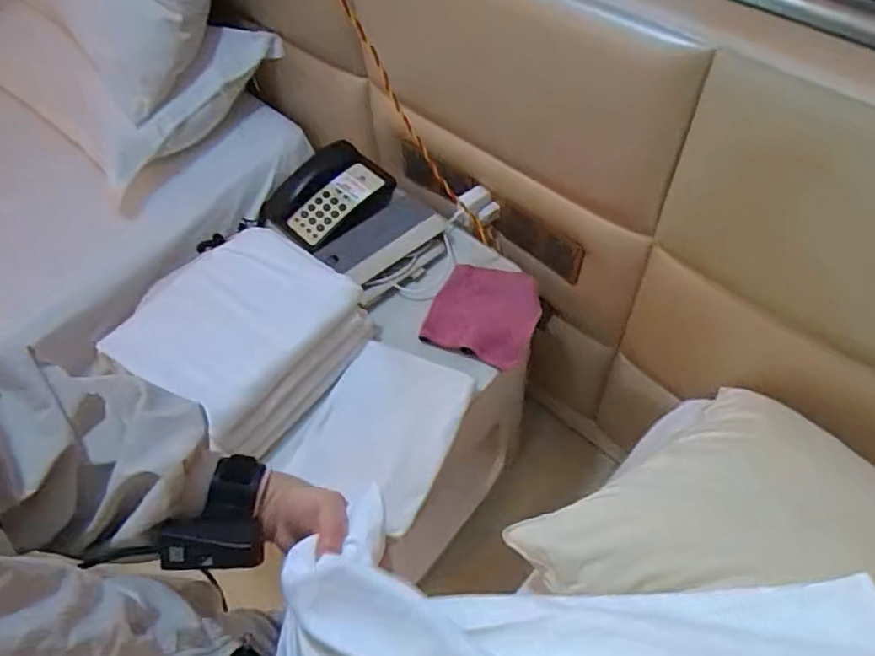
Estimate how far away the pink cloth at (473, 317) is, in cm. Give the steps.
Edges: (436, 293), (534, 331)
True size across the view ≈ 16.8 cm
Apparent size = √((534 − 436)² + (331 − 293)²) = 105 px
Focal length ≈ 620 px
Depth = focal length × true size ÷ apparent size = 620 × 16.8 ÷ 105 = 99.2 cm
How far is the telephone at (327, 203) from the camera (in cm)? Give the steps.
Edges: (288, 237), (371, 160)
True size across the view ≈ 20.8 cm
Apparent size = √((371 − 288)² + (237 − 160)²) = 113 px
Depth = focal length × true size ÷ apparent size = 620 × 20.8 ÷ 113 = 114.1 cm
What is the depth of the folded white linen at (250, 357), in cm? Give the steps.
Edges: (355, 282), (210, 450)
True size across the view ≈ 33.5 cm
Apparent size = √((355 − 210)² + (450 − 282)²) = 222 px
Depth = focal length × true size ÷ apparent size = 620 × 33.5 ÷ 222 = 93.6 cm
